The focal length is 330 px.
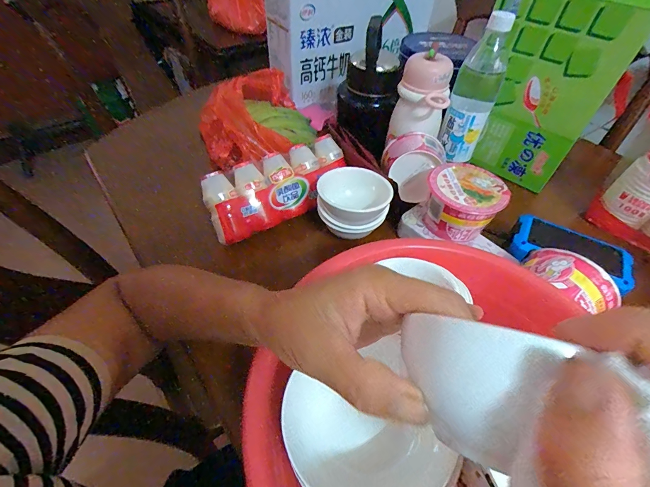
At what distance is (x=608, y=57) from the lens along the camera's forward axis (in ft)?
1.38

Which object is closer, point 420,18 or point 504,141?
point 504,141

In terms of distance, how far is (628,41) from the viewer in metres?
0.40

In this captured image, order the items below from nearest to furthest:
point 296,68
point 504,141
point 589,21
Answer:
point 589,21
point 504,141
point 296,68

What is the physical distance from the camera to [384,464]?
0.23m

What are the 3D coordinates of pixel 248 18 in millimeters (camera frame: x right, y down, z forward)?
(-284, -844, 1217)

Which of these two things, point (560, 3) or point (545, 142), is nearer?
point (560, 3)

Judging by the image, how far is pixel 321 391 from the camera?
24.9cm

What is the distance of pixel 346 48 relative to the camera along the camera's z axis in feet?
2.21

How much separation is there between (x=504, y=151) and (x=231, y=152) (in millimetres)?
466

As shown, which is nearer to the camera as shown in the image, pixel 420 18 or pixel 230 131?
pixel 230 131

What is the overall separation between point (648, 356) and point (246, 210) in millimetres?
398

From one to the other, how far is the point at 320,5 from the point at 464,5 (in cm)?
53.0

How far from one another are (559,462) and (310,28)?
0.70 meters

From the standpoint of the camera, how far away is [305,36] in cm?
61.1

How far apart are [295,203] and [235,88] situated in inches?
8.31

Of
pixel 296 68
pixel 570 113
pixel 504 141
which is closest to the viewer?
pixel 570 113

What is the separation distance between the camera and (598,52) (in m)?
0.42

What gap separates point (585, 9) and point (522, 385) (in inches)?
20.73

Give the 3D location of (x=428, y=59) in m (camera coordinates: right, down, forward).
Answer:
(0.145, -0.258, 0.456)

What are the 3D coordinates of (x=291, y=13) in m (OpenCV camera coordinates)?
(-0.059, -0.407, 0.574)

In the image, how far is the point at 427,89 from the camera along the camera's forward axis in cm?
46.9

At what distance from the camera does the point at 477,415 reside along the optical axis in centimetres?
11.4
